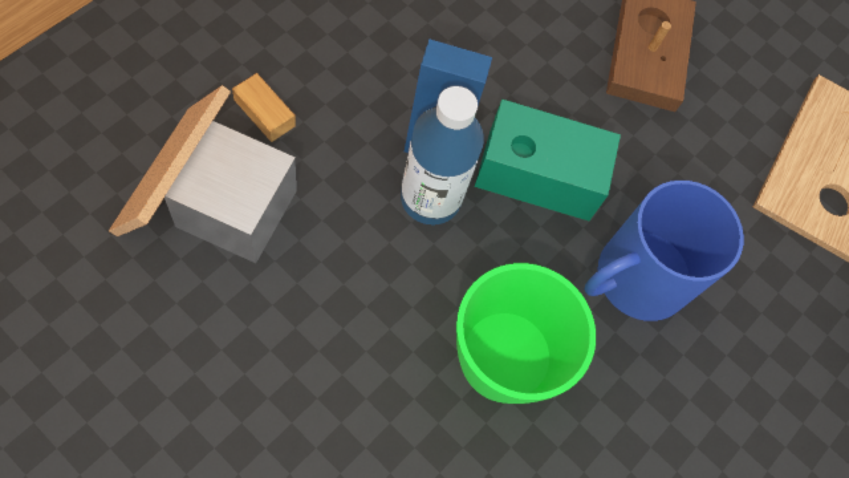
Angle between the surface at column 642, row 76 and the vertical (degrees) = 90
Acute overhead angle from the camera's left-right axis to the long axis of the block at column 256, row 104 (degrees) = 49
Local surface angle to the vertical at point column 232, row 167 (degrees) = 90
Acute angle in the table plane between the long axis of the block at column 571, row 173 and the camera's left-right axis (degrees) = 15
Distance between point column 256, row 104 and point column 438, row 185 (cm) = 20.0
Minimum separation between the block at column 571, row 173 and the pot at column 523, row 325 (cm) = 9.8
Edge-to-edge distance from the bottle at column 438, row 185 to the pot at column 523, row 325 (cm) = 8.0
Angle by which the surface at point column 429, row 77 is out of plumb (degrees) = 0
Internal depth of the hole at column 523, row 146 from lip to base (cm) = 1.5
